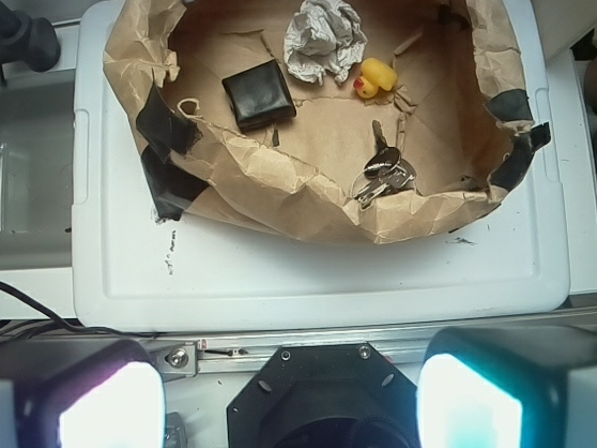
measured depth of the point at column 132, row 63 = 197 millimeters
Distance (the point at column 536, row 310, the point at column 161, row 46) = 346 millimeters
distance between the point at column 396, row 4 and the point at column 452, row 60 = 65 millimeters
camera depth of the point at column 536, row 310 = 293 millimeters
the point at column 403, row 334 to the point at column 41, row 322 straight line = 317 millimeters
nearer item, the point at column 452, row 60 vs the point at column 161, row 46 = The point at column 161, row 46
the point at column 403, row 334 depth from viewpoint = 287 millimeters
